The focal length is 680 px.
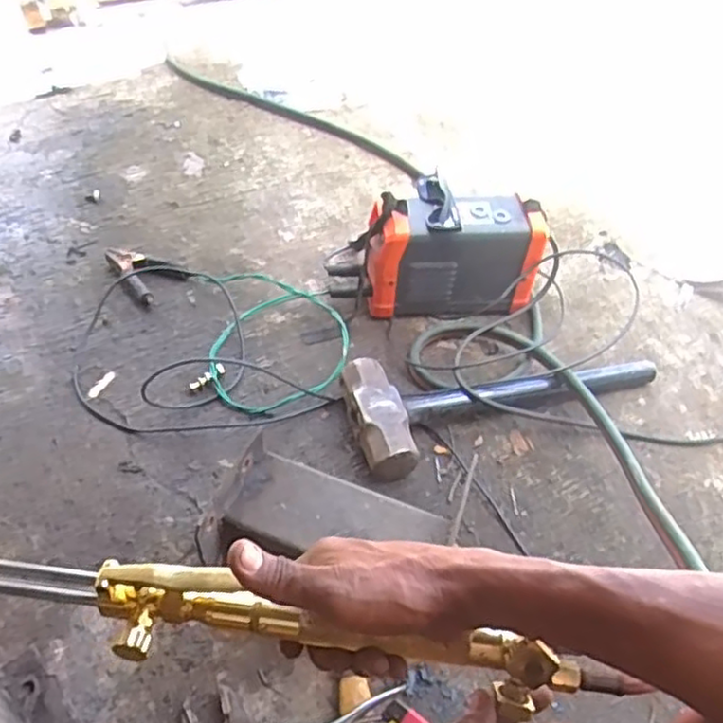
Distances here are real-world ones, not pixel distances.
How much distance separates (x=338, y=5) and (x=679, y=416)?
121.0 cm

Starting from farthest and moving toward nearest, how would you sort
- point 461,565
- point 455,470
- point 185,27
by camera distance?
point 185,27, point 455,470, point 461,565

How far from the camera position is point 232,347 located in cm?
96.0

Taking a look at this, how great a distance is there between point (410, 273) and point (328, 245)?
21.3cm

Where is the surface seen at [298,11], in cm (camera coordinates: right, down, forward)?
(-14.5, -79.9, 158.9)

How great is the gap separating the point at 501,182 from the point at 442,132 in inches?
7.09

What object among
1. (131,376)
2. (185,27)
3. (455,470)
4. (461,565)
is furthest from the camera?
(185,27)

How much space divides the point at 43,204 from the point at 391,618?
1072mm

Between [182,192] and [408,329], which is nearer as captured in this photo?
[408,329]

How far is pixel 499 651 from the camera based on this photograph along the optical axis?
392mm

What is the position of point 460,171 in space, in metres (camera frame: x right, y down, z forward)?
(0.185, -0.356, 1.301)

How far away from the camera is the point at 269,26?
155.2 cm

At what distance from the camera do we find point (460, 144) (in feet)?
4.360

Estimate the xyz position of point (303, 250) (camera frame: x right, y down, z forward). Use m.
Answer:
(-0.094, -0.180, 1.120)

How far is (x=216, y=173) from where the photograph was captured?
49.08 inches

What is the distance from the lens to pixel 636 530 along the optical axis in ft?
2.607

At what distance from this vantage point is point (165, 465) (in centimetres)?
84.5

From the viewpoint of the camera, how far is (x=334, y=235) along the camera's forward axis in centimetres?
114.6

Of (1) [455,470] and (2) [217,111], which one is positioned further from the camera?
(2) [217,111]

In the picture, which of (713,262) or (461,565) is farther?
(713,262)

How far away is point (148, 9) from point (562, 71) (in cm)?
97.8

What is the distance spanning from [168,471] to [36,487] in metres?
0.155

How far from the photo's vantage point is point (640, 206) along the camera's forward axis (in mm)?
1201
